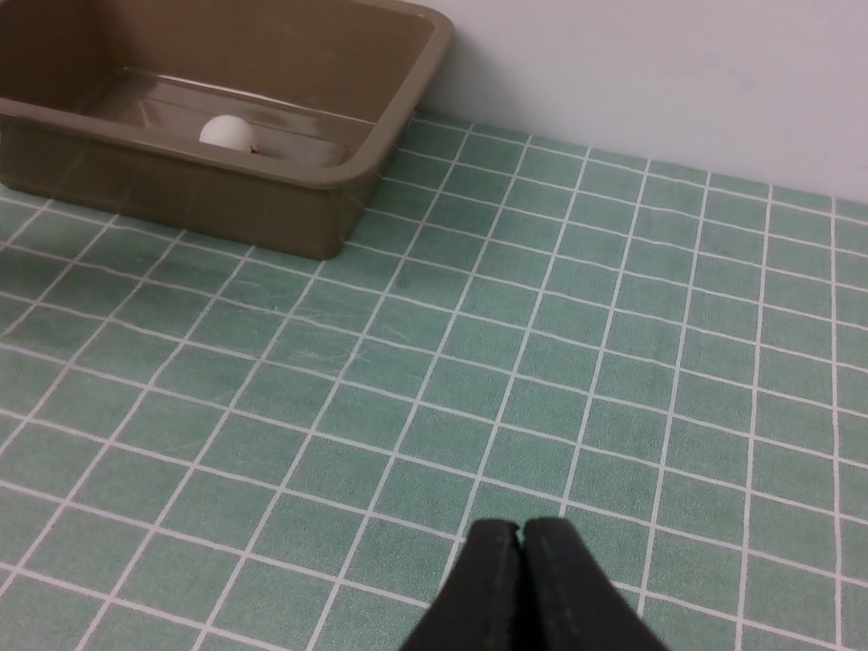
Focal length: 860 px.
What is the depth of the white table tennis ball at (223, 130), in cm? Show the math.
Physical size ~ 3.8 cm
Endpoints: (204, 125), (255, 138)
Apparent size = sqrt((255 - 204)**2 + (138 - 125)**2) = 53 px
Depth = focal length * physical size / apparent size = 860 * 3.8 / 53 = 61.7 cm
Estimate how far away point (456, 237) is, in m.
0.614
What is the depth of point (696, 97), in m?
0.662
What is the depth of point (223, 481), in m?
0.456
